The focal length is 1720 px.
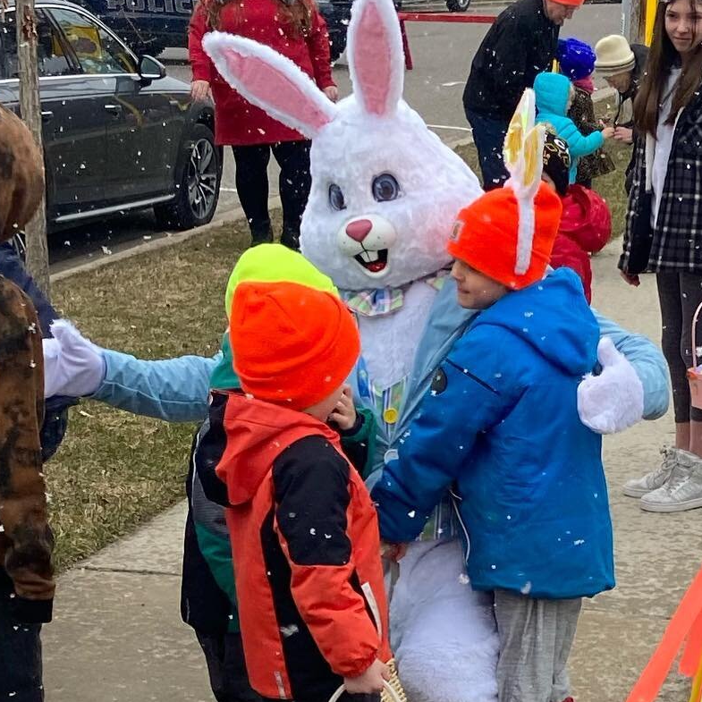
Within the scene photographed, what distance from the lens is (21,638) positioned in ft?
11.8

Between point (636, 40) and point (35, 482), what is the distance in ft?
43.7

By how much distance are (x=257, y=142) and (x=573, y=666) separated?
5.17 meters

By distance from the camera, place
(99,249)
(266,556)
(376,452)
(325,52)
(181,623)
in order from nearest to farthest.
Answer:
(266,556)
(376,452)
(181,623)
(325,52)
(99,249)

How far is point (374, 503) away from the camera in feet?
11.9

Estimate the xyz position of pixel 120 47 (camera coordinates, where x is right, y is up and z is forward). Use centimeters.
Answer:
(-151, 198, 1135)

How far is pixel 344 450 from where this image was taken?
355 centimetres

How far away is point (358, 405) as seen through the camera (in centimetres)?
376

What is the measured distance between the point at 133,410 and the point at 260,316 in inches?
26.6

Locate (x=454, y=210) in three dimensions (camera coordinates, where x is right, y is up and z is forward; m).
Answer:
(0.24, 0.32, 3.98)

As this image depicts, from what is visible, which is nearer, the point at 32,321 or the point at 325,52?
the point at 32,321

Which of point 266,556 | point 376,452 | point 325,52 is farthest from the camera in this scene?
point 325,52

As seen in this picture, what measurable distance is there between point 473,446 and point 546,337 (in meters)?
0.27

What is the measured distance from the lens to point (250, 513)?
3241 millimetres

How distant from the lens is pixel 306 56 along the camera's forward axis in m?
9.27

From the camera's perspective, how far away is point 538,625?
3587 mm

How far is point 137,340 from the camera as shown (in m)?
8.20

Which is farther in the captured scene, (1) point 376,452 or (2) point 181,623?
(2) point 181,623

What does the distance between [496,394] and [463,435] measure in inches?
4.3

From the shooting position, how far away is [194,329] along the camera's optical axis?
845 cm

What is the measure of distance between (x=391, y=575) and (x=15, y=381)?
3.47ft

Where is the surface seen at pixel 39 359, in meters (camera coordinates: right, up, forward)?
(-0.61, -0.02, 3.41)

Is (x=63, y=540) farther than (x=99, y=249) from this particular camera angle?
No
